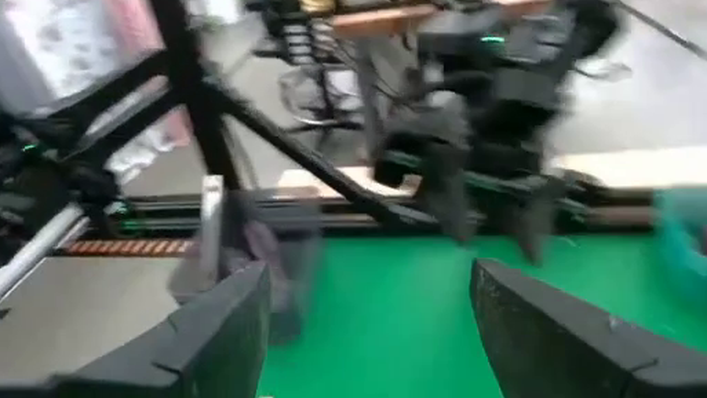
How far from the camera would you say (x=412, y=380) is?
474 mm

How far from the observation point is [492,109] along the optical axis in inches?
14.74

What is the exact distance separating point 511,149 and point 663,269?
318 millimetres

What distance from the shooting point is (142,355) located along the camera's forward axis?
0.201ft

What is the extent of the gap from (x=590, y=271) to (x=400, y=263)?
0.773 feet

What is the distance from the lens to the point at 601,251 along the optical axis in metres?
0.60

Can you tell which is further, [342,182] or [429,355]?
[342,182]

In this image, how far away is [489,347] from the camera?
0.10 meters

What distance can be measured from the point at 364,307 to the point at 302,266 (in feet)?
0.31

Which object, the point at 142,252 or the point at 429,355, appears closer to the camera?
the point at 429,355

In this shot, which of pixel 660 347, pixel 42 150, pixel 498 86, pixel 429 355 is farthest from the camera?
pixel 42 150

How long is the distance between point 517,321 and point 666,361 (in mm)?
25

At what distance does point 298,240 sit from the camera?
608mm

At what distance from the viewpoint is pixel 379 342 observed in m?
0.52

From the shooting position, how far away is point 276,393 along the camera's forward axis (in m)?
0.48

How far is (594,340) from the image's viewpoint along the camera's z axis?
6.6cm

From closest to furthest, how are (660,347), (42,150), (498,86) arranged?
(660,347) → (498,86) → (42,150)

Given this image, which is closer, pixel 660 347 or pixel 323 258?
pixel 660 347

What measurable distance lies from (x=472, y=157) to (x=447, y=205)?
5.4 centimetres

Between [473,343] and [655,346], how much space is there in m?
0.47

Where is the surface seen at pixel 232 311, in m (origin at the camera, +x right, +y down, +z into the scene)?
(-0.022, 0.020, 0.078)

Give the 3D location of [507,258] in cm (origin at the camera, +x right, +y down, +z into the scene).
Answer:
(20.4, 7.9, 60.7)

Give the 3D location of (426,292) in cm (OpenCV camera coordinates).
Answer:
(9.2, 12.1, 57.8)
